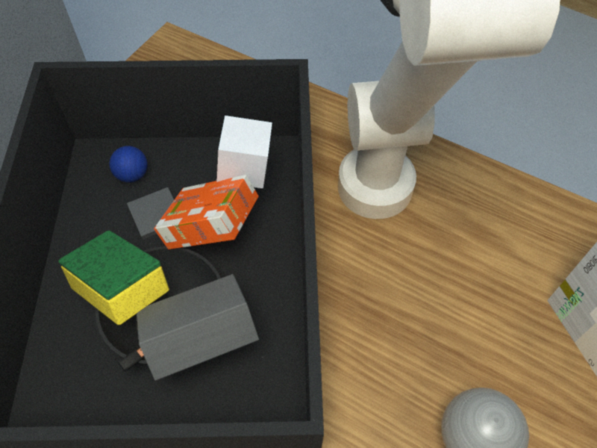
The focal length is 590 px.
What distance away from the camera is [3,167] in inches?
22.36

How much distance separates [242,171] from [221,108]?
0.137 metres

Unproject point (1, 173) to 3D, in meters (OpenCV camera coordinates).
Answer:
(-0.284, -0.048, 0.564)

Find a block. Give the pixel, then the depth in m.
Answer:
(244, 149), 0.580 m

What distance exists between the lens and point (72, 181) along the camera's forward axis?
0.704 metres

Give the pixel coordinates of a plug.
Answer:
[130, 359]

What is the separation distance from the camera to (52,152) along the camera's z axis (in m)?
0.668

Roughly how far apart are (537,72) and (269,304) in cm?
162.8

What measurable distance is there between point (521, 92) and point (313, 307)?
5.285ft

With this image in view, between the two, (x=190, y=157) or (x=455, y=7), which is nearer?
(x=455, y=7)

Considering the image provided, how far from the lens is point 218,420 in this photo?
0.556m

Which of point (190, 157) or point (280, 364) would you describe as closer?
point (280, 364)

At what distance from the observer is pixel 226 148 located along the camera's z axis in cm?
57.7

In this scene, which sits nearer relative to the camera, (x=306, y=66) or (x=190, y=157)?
(x=306, y=66)

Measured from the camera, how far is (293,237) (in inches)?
26.14

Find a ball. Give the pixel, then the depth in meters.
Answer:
(128, 164), 0.671 meters

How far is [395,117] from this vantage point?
519 millimetres

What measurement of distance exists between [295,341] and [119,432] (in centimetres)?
21.0

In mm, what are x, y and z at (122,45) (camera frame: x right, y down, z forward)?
(-591, -599, 1974)

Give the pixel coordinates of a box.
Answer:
[207, 213]

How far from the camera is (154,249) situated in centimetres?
60.5
